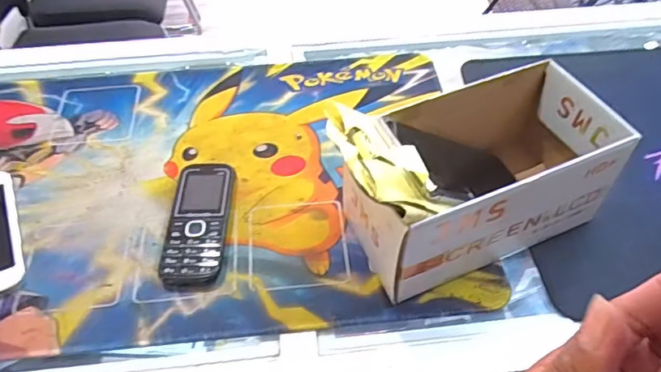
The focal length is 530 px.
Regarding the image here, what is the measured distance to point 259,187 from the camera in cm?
44.9

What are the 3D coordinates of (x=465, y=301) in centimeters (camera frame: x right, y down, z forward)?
(9.8, 8.3, 37.8)

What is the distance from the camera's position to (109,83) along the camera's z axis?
0.541 m

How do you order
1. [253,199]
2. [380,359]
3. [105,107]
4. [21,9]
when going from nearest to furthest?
[380,359]
[253,199]
[105,107]
[21,9]

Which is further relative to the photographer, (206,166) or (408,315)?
(206,166)

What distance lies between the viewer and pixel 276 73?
0.547 metres

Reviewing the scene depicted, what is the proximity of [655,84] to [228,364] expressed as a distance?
483 millimetres

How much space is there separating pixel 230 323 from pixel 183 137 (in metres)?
0.196

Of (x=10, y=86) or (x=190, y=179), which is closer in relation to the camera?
(x=190, y=179)

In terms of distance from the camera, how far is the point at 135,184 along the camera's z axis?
0.454 meters

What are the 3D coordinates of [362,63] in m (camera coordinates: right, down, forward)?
(0.033, -0.129, 0.555)

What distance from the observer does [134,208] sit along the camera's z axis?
0.436 m

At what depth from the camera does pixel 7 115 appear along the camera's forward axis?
510mm

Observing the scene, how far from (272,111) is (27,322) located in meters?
0.267

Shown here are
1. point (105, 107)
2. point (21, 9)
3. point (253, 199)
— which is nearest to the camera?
point (253, 199)

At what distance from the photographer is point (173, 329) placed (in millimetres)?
367

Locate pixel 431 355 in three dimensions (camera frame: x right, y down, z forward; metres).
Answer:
(0.068, 0.114, 0.354)

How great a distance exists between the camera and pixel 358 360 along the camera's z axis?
355 mm

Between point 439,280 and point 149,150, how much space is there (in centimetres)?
28.1

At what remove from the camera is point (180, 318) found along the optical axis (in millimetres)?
373

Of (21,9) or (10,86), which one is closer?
(10,86)

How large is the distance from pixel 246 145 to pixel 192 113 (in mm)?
70

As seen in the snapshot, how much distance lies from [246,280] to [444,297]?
0.477ft
